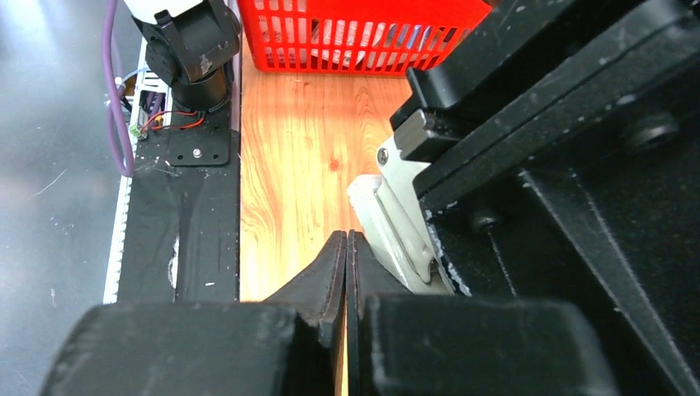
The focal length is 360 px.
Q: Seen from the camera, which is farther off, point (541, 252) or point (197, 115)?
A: Point (197, 115).
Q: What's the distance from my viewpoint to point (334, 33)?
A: 16 inches.
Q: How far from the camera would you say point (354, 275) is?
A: 4 inches.
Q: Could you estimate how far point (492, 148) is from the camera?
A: 2 inches.
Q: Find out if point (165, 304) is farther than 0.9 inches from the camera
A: Yes.
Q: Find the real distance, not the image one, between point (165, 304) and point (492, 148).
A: 2 inches.
